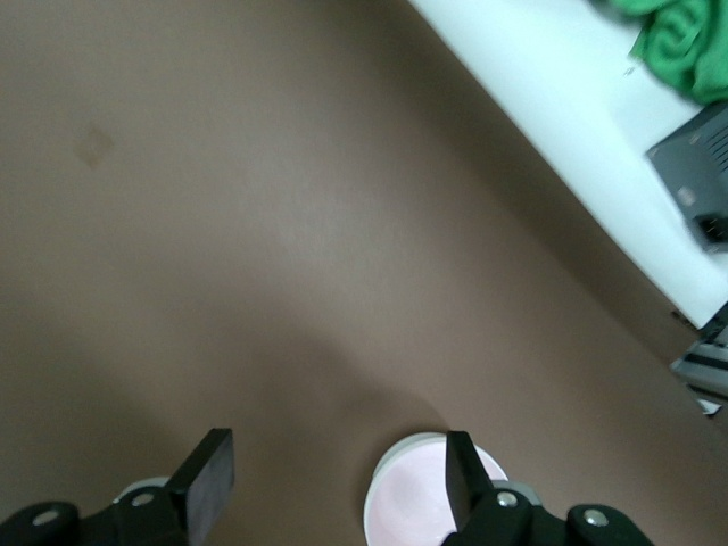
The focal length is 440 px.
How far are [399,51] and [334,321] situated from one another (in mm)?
230

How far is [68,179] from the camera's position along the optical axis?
0.340 metres

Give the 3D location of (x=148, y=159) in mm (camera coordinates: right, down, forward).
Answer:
(-173, -93, 346)

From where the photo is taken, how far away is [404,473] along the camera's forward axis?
1.191 feet

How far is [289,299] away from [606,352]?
0.282 meters

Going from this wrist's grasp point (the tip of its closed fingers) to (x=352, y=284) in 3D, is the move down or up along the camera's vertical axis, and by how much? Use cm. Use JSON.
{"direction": "up", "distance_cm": 5.6}

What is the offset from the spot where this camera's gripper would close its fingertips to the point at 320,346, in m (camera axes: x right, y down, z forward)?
(-0.029, -0.006, 0.201)

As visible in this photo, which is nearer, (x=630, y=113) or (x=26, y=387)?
(x=26, y=387)

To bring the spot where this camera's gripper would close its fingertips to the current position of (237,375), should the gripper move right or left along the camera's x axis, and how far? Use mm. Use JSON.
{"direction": "left", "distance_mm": 96}

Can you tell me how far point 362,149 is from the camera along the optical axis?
364 mm

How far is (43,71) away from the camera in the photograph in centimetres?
33.6

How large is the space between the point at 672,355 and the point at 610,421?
0.084 metres

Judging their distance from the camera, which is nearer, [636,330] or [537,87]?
[537,87]

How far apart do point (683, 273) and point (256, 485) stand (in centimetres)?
41.6

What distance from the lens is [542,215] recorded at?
0.381 meters

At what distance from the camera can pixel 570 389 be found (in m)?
0.387

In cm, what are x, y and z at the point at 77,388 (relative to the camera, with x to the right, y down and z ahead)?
(-23.1, 8.8, 34.8)

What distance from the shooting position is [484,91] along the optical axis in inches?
14.70

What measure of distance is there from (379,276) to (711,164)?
28.9 centimetres

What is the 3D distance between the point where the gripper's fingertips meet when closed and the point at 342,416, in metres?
0.213

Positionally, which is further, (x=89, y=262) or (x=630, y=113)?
(x=630, y=113)

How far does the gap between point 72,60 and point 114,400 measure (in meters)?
0.268

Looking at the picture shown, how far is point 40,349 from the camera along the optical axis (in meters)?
0.343

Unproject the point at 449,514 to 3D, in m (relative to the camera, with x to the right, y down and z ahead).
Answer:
(0.070, 0.201, 0.372)

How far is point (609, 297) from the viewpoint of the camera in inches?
15.29
